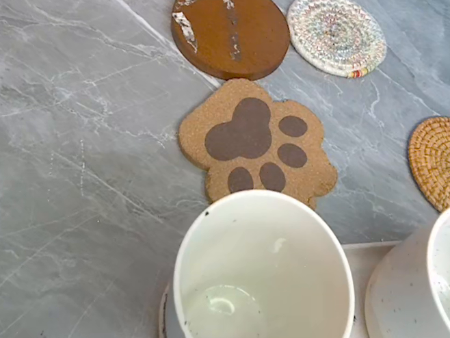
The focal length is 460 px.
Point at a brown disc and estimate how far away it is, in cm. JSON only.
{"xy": [227, 25], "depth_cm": 41.7}
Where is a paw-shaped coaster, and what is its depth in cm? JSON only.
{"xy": [249, 137], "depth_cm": 36.4}
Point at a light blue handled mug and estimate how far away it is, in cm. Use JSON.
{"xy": [258, 308], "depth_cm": 29.5}
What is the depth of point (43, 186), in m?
0.305
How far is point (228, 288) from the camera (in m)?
0.298
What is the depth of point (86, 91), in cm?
35.3
